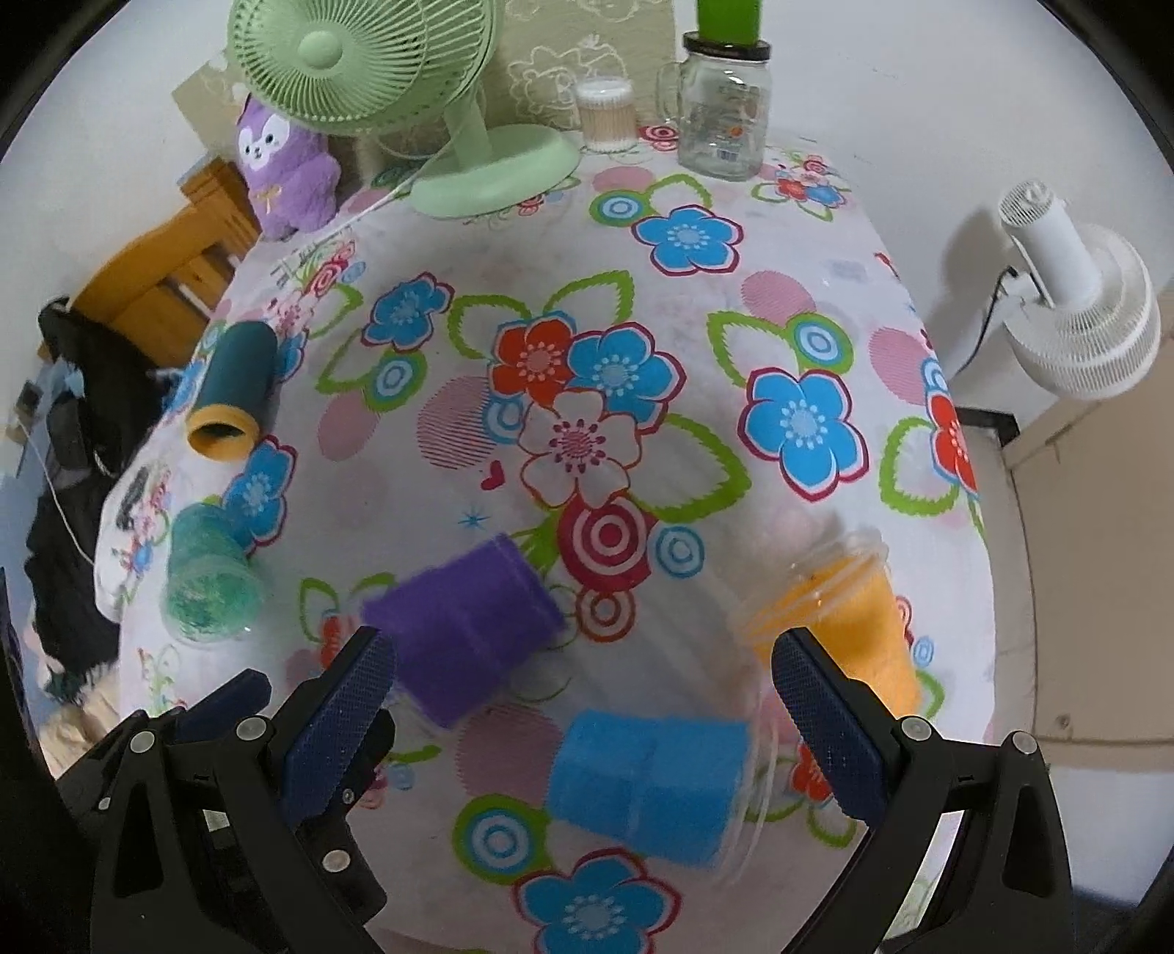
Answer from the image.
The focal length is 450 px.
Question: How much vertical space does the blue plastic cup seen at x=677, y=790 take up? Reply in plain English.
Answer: It's 0.068 m tall.

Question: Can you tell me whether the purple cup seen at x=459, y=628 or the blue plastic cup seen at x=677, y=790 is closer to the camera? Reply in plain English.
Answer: the blue plastic cup

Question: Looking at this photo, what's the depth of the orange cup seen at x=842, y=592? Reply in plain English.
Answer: That's 0.141 m.

